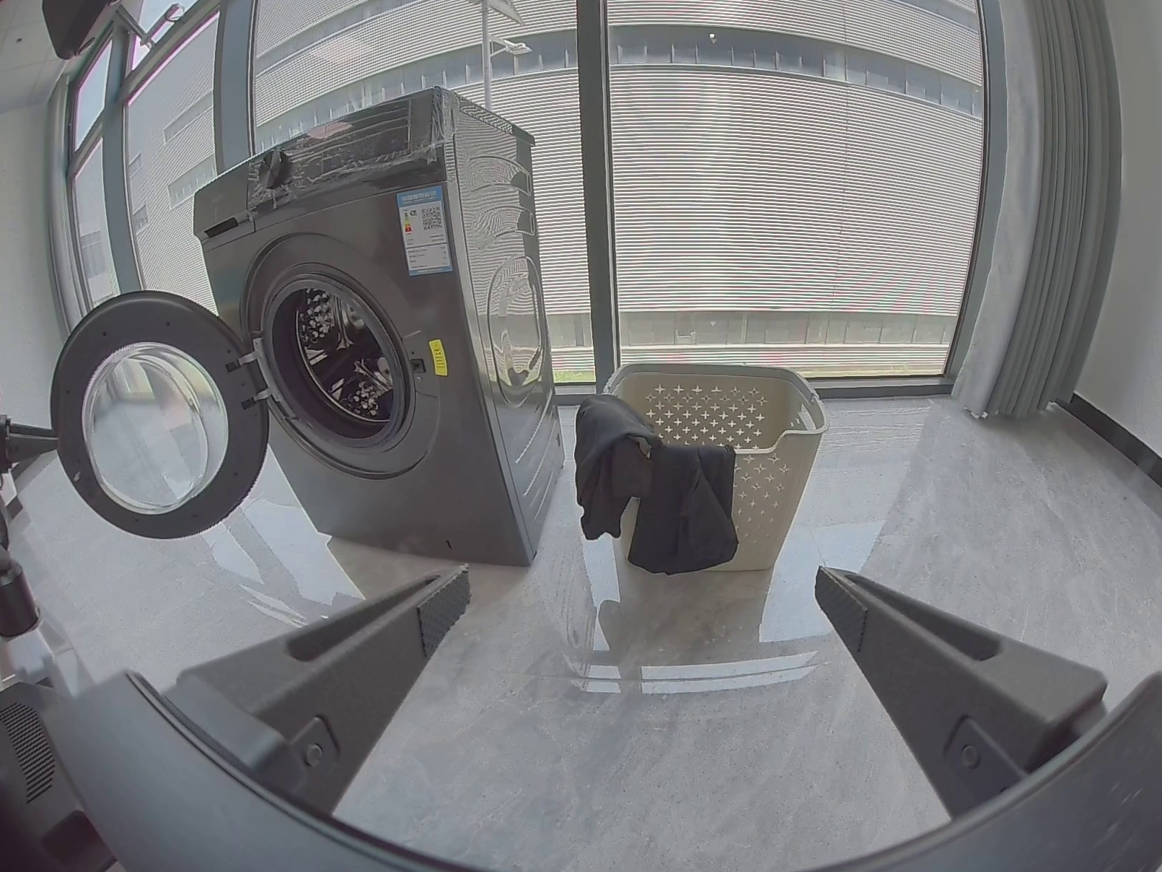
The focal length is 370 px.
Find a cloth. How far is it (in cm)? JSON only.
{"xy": [682, 485], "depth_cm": 55.3}
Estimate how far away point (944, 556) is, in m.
0.66
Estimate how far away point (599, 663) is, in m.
0.54
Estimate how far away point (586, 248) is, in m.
1.13
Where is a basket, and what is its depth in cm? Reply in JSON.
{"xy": [764, 412], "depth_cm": 78.4}
